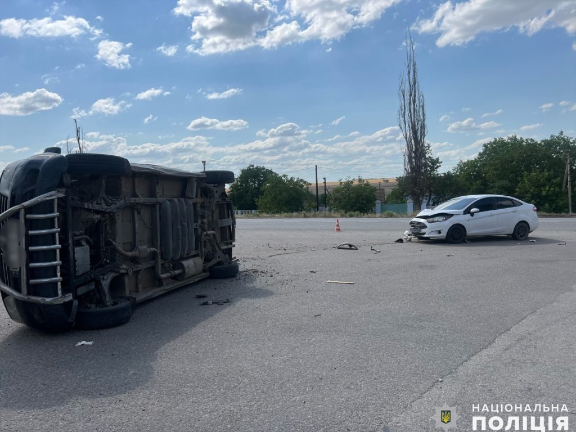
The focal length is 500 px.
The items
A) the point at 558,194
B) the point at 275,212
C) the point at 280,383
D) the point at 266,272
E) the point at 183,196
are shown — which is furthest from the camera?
the point at 275,212

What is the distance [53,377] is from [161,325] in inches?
74.1

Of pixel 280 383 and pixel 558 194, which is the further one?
pixel 558 194

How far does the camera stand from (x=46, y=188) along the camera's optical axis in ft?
18.3

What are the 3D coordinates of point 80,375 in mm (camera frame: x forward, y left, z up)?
(4711, 1951, -1497)

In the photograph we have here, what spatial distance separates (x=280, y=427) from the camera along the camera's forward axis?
141 inches

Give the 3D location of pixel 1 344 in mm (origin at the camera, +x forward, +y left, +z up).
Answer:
(5734, 3267, -1468)

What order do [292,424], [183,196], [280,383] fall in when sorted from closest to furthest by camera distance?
[292,424]
[280,383]
[183,196]

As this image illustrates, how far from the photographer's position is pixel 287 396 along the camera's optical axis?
4.11 metres

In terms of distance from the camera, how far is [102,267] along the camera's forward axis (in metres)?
6.67

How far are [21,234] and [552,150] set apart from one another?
70265mm

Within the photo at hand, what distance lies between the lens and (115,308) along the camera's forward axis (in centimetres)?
630

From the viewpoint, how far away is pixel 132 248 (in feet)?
24.3

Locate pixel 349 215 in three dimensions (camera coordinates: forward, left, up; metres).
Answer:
(42.91, -5.26, 0.02)

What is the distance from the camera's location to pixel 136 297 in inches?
290

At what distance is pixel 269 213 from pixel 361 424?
57652mm

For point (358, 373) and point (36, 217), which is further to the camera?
point (36, 217)

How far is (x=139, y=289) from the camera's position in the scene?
7594 millimetres

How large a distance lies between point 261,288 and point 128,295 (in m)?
2.47

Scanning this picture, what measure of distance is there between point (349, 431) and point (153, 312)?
4408 mm

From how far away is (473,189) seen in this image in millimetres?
64625

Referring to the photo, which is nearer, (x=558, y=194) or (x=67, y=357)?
(x=67, y=357)

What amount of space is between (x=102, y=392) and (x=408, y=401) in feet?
8.41
